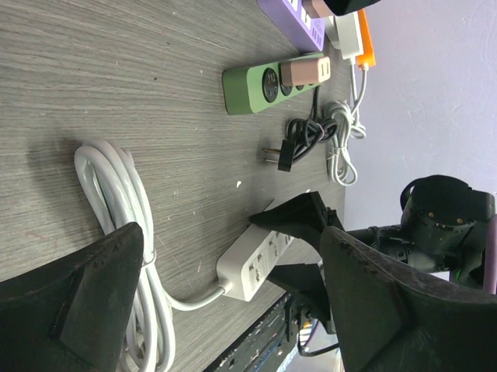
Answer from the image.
<question>If paint floods the photo upward from the bottom, does the pink adapter stay clear of it longer than the black plug?</question>
<answer>yes</answer>
<question>Using top-left origin pixel coordinates, which of the black plug or the pink adapter has the maximum vertical coordinate?</question>
<answer>the black plug</answer>
